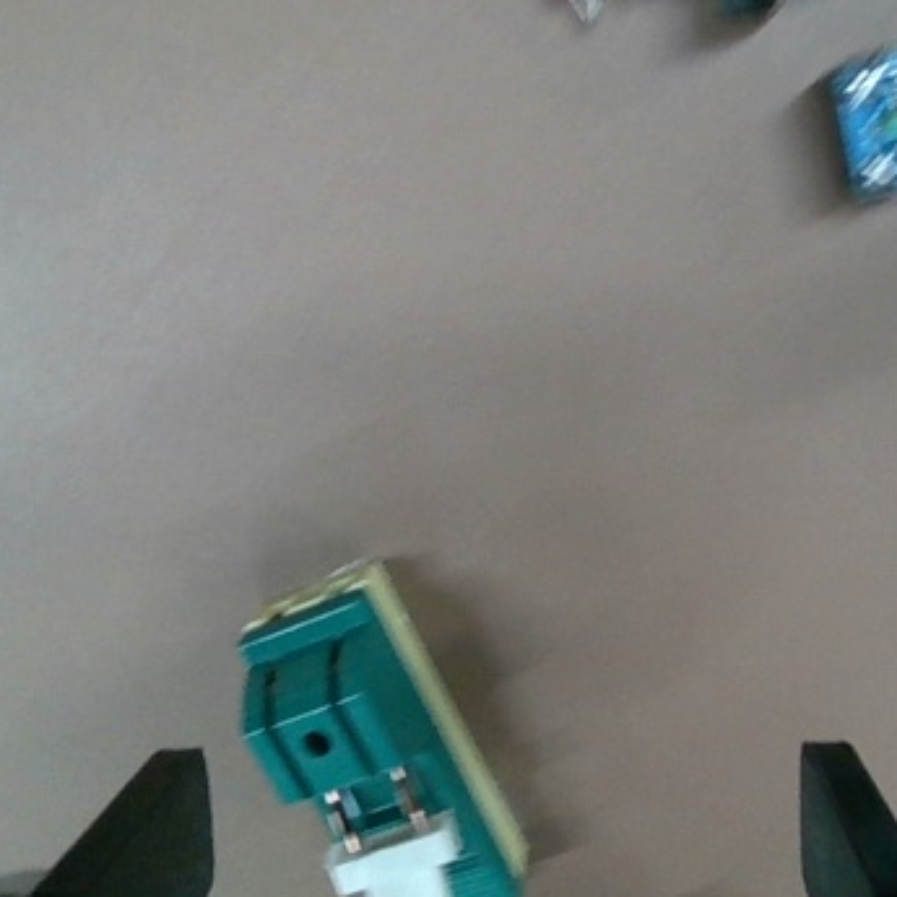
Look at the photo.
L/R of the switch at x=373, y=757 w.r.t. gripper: left
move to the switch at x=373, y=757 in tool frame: 4.6 cm left; 5.9 cm down; 12.0 cm forward
